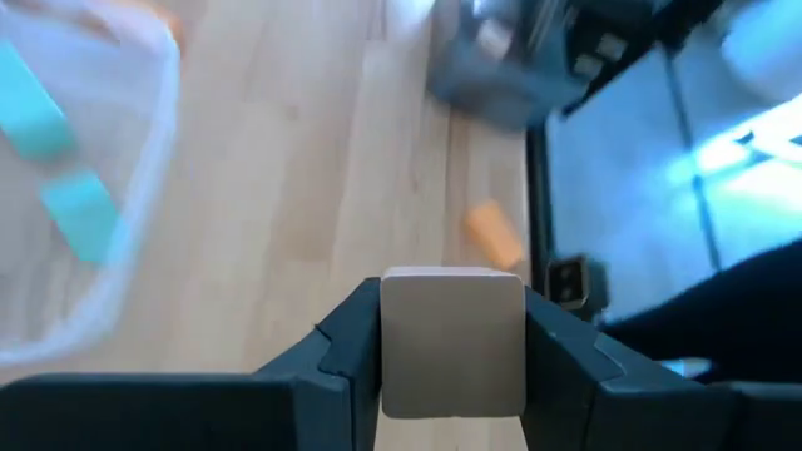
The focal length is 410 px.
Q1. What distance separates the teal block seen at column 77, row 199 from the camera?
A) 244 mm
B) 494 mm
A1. A)

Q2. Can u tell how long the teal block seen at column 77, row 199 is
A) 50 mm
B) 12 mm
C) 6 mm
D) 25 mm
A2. A)

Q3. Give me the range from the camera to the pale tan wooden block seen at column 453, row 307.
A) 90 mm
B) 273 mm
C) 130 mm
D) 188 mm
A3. A)

